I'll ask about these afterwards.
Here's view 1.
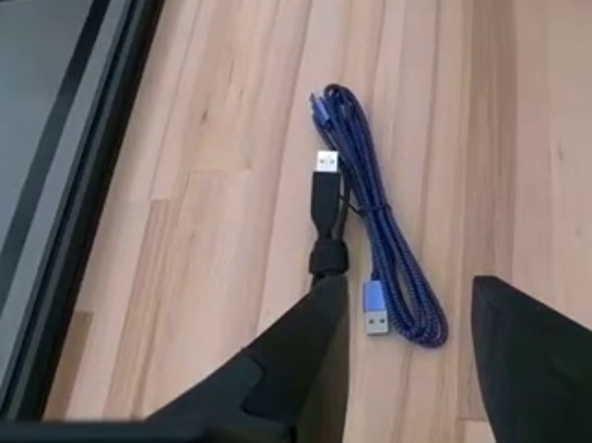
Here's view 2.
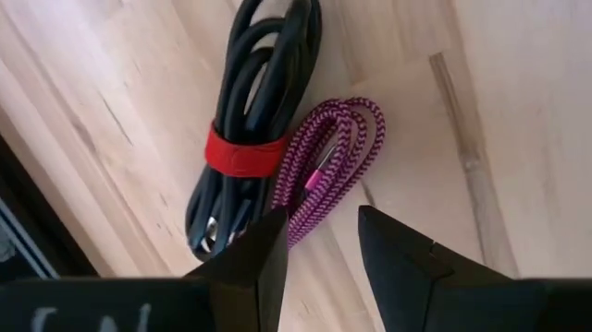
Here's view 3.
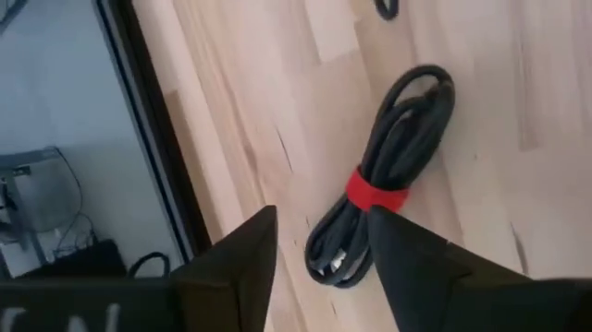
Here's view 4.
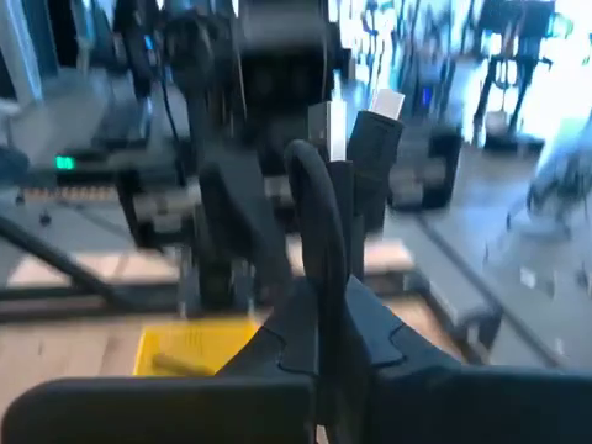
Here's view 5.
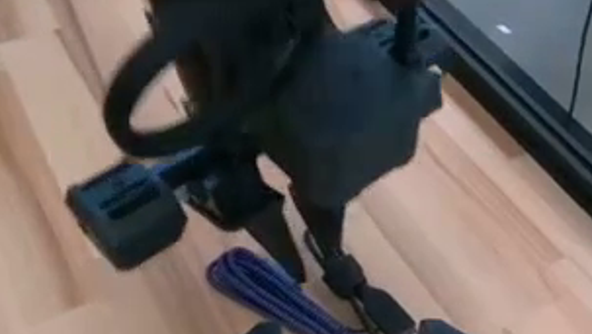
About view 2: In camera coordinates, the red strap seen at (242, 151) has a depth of 4.2 inches.
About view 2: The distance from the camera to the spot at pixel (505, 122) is 4.1 inches.
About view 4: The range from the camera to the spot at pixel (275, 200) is 8.3 inches.
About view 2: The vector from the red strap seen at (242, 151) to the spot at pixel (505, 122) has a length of 3.6 inches.
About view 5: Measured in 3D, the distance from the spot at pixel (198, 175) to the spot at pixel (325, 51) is 2.9 inches.
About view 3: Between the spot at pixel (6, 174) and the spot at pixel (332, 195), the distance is 103.9 inches.
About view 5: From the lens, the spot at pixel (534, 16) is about 81.9 inches away.
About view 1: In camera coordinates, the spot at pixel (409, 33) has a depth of 15.1 inches.
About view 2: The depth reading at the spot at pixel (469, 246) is 4.9 inches.
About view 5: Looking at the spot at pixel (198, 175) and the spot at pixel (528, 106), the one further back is the spot at pixel (528, 106).
